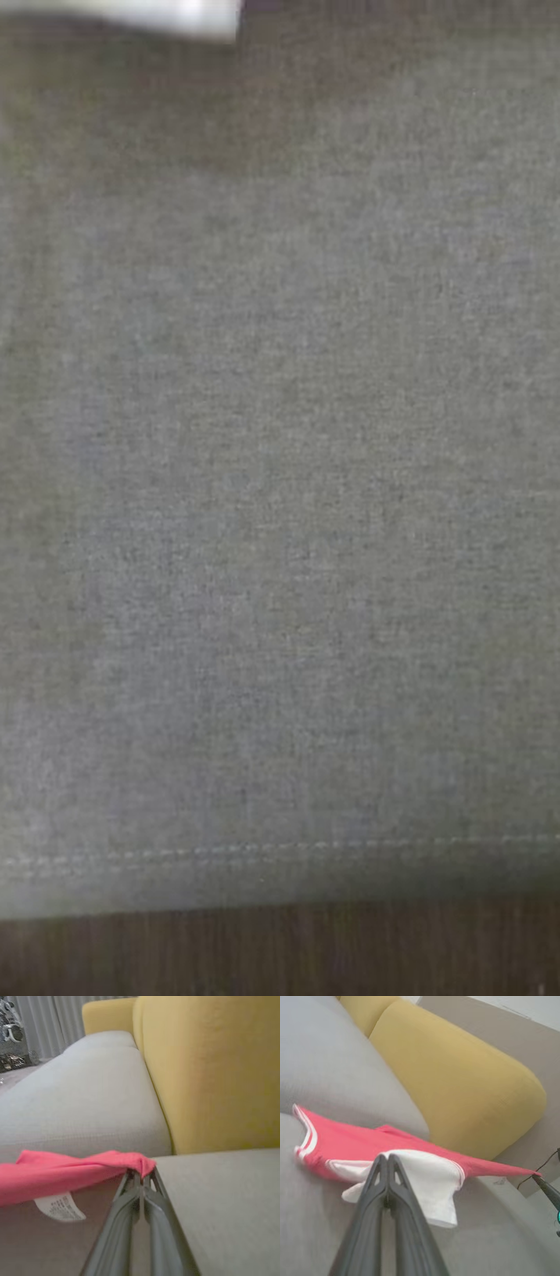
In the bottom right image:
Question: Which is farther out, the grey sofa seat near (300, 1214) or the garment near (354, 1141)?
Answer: the garment

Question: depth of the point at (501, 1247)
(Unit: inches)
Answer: 12.6 in

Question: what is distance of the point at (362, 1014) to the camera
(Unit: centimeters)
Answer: 147.4 cm

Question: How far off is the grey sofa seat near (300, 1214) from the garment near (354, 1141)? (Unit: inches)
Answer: 4.2 in

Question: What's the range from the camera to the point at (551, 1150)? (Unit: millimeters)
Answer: 786 mm

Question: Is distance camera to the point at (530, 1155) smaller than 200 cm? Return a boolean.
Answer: true

